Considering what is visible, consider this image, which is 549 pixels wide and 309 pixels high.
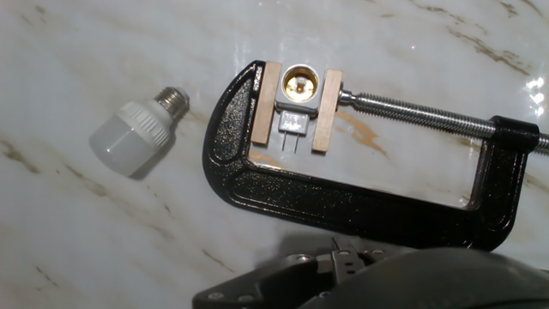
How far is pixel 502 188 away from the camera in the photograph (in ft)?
1.168

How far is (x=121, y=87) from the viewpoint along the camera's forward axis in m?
0.377

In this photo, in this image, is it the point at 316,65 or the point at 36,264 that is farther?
the point at 36,264

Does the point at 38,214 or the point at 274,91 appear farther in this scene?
the point at 38,214

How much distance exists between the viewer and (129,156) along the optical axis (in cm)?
33.2

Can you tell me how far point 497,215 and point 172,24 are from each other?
35.4 cm

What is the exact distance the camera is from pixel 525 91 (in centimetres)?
37.4

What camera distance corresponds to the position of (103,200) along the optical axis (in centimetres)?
37.6

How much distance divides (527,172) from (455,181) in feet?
0.227

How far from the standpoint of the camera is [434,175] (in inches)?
14.69

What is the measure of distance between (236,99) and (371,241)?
0.605 feet

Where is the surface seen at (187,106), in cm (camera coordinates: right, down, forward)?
(-9.0, -4.9, 37.6)

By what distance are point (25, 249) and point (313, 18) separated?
357 mm

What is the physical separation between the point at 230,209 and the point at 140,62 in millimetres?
167

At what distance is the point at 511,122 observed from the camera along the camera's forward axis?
351mm

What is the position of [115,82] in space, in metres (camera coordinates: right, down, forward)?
(-0.159, -0.071, 0.377)

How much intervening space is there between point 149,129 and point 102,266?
0.148 meters

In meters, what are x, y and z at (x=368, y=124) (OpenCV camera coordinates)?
(0.085, -0.030, 0.375)

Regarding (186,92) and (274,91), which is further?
(186,92)

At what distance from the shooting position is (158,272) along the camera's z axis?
1.228ft

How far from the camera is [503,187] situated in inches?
14.01
